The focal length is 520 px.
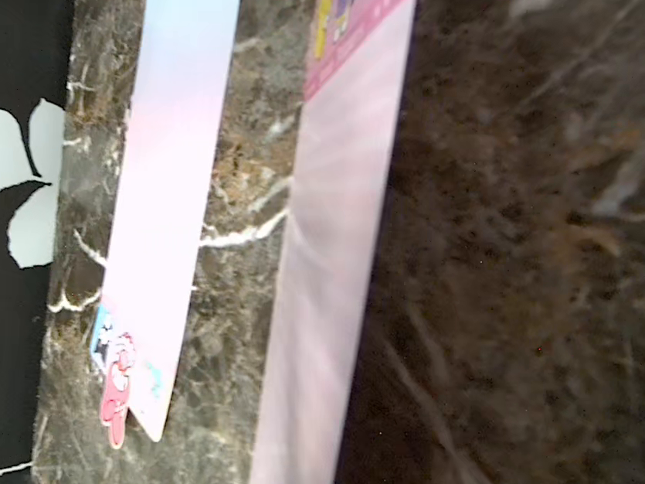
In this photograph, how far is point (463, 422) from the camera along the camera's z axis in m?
0.13

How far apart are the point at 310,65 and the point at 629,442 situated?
0.12m

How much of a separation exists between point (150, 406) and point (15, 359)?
24.5 cm

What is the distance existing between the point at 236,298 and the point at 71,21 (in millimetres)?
362

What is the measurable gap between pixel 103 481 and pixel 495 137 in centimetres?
24.1

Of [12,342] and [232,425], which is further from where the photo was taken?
[12,342]

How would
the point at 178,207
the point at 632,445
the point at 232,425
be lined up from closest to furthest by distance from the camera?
the point at 632,445 < the point at 232,425 < the point at 178,207

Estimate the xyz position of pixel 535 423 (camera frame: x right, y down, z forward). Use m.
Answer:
(0.037, 0.031, 0.117)

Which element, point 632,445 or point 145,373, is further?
point 145,373

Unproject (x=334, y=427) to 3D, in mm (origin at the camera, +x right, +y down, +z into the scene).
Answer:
(2, 46, 149)

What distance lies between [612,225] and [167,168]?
0.569 feet

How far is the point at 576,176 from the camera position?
0.377ft

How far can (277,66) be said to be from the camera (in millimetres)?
180

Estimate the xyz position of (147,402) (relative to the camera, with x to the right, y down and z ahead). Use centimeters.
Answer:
(-7.8, 6.7, 22.6)

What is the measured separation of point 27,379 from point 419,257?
0.39 metres

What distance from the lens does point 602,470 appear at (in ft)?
0.36

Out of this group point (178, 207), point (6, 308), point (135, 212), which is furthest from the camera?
point (6, 308)

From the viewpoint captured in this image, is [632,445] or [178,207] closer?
[632,445]

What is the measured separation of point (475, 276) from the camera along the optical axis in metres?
0.13

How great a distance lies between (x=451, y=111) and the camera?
134 mm

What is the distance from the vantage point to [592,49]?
11.4 cm

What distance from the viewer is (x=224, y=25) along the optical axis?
20.6cm

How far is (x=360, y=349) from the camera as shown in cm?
14.8
